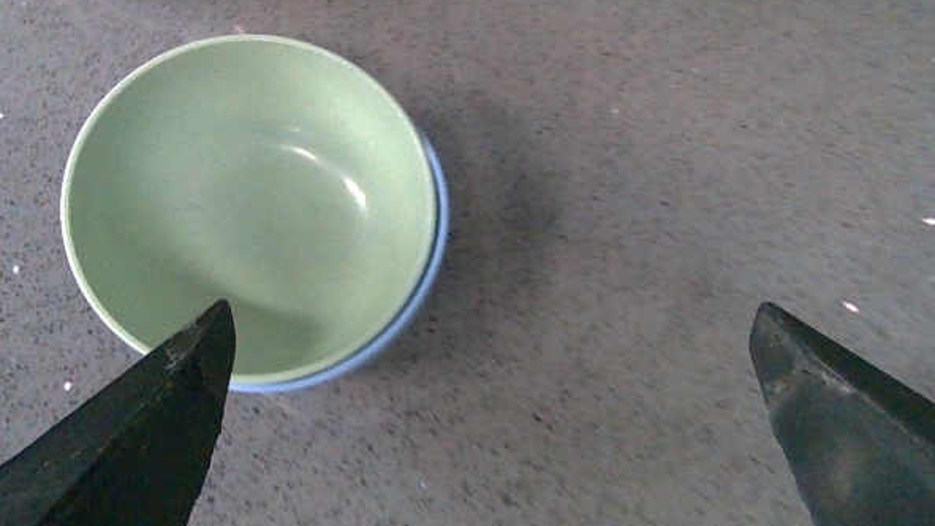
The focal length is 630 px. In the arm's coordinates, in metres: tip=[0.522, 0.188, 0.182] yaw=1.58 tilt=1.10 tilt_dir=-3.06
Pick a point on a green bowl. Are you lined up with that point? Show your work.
Green bowl: pixel (250, 173)
Where the gripper would land, going straight down: (507, 476)
Error right in the picture ≈ -0.110 m
Error up in the picture ≈ 0.121 m
Picture right, in the arm's axes = (cos(yaw), sin(yaw)) = (cos(1.58), sin(1.58)) = (-0.009, 1.000)
Picture up, in the arm's axes = (-sin(yaw), cos(yaw)) = (-1.000, -0.009)
Move = error right × picture right + error up × picture up = -0.110 × (-0.009, 1.000) + 0.121 × (-1.000, -0.009) = (-0.120, -0.111) m
New position = tip + move = (0.522, 0.188) + (-0.120, -0.111) = (0.402, 0.077) m
Distance to move = √((-0.120)² + (-0.111)²) = 0.163 m
Lined up (within 0.02 m)? 0.163 ≥ 0.02, so no
